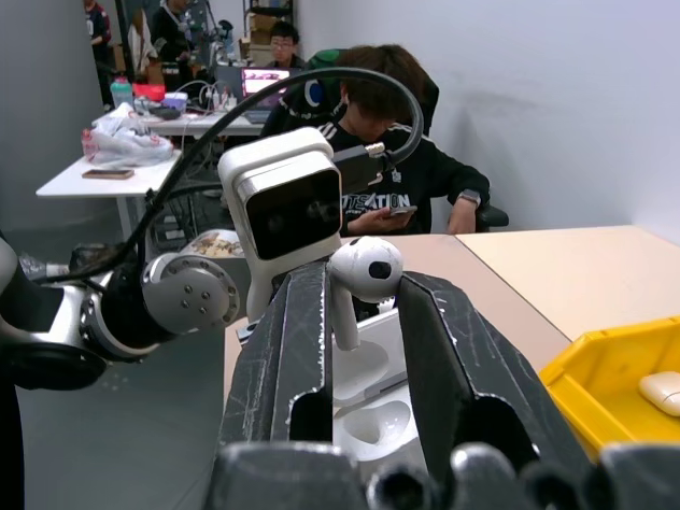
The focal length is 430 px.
Checking the surface at (280, 259) against the earbud seen at (365, 272), the farther from the camera turns out to be the surface at (280, 259).
The estimated depth of the surface at (592, 377) from the camera is 14.9 inches.
In camera coordinates, the surface at (297, 275) has a depth of 3.4 inches.
The surface at (374, 129) lies at roughly 43.9 inches from the camera.
